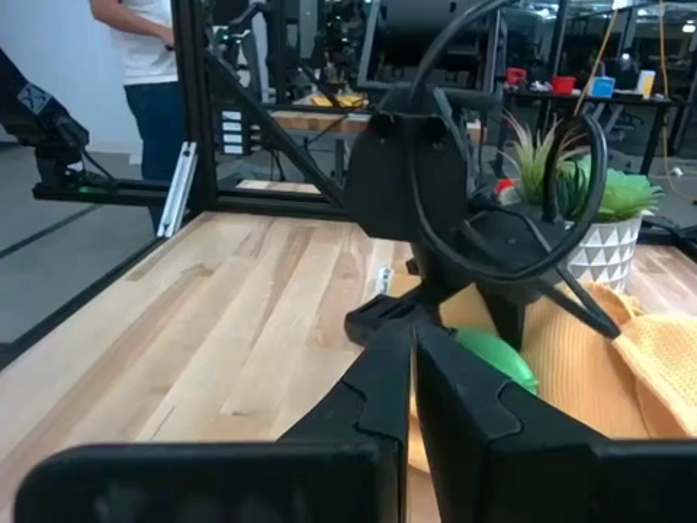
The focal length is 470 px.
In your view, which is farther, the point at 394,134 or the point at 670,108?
the point at 670,108

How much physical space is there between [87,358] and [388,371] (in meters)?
0.410

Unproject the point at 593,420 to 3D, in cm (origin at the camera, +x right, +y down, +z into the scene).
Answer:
(16.8, 10.9, 31.4)

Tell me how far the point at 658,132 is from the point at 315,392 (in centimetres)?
394.3

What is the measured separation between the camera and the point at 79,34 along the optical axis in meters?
3.496

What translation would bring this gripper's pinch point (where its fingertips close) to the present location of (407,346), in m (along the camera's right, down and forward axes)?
(-0.005, -0.002, -0.018)

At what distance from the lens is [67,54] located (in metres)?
3.571

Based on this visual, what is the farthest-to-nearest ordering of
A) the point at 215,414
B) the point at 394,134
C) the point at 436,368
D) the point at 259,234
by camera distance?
the point at 259,234
the point at 215,414
the point at 394,134
the point at 436,368

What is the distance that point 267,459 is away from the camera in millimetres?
35

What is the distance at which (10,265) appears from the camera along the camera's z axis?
2.406 m

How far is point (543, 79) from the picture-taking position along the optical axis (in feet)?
11.206

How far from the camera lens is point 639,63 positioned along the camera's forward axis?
3.376 m

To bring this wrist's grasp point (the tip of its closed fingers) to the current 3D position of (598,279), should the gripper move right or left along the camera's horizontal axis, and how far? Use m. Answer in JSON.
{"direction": "right", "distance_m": 0.202}

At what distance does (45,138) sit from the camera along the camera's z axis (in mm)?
738

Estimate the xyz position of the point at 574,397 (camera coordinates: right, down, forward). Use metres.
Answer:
(0.160, 0.096, 0.326)

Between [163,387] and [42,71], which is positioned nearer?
[163,387]

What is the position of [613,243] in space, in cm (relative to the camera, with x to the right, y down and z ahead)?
(22.8, -1.6, 39.3)

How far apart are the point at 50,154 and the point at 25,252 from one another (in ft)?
7.142

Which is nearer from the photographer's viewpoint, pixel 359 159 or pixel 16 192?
pixel 359 159

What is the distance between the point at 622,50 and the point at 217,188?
3.701 meters

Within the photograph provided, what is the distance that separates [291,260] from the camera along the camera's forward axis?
0.602 m

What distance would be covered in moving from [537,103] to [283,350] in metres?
3.508

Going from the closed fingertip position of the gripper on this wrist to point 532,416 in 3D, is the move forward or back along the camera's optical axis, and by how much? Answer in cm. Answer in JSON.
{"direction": "back", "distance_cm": 4.5}

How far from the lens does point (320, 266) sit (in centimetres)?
58.6

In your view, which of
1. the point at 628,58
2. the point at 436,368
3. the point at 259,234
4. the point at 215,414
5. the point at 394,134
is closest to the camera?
the point at 436,368

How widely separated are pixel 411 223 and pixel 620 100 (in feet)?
12.149

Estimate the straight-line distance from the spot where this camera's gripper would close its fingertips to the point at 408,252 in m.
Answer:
0.530
